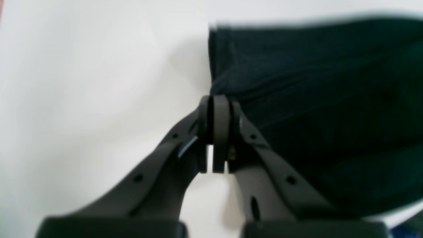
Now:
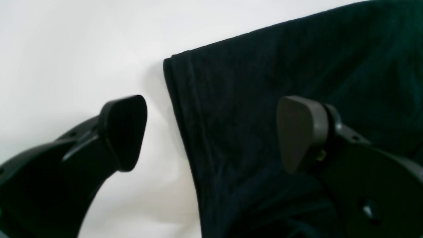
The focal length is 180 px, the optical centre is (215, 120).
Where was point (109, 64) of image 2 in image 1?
[161, 38]
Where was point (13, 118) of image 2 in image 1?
[66, 75]
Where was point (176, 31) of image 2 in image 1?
[221, 18]
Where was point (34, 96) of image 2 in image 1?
[91, 57]
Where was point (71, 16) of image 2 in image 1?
out of view
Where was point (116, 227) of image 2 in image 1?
hidden
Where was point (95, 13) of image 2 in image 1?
out of view
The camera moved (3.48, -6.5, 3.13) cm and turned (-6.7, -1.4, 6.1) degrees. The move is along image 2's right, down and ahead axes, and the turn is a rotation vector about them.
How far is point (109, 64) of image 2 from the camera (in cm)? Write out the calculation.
Match in image 1: (161, 38)
Lens distortion: small
Corrected for the turn = (161, 38) rotated by (6.7, 1.4, -6.1) degrees = (153, 18)
Disparity in y = 18 - 64 = -46 px
Pixels from centre = 18 - 120 = -102 px
Depth = (focal length * move down - pixels from centre * move ahead) / disparity = (180 * (-6.5) - (-102) * 3.13) / (-46) = (-1170 - (-319.26)) / (-46) = -850.74 / (-46) = 18.5 cm
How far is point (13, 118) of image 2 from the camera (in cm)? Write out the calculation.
Match in image 1: (66, 75)
Lens distortion: too large to triangulate
Depth by eye: about 20.4 cm
